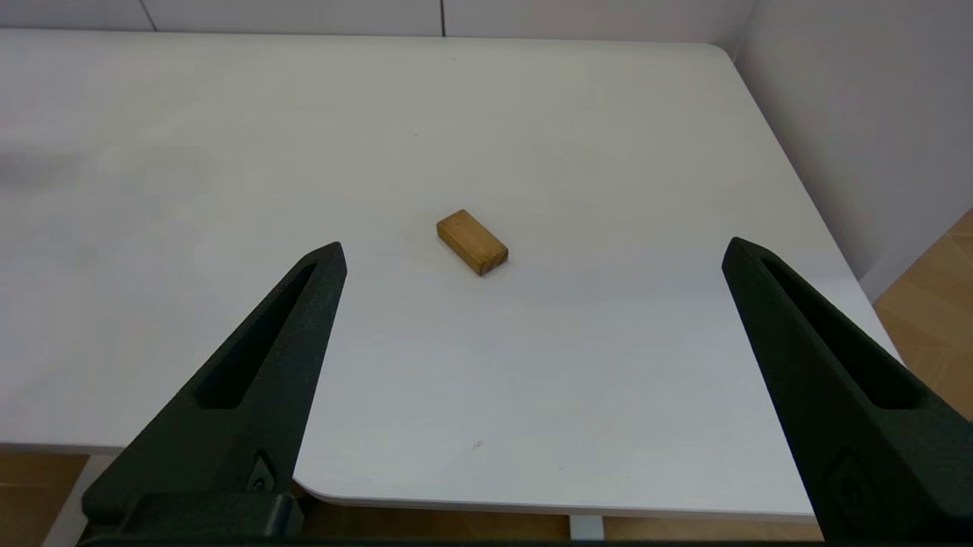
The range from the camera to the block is 40 cm.
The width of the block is 3 cm.
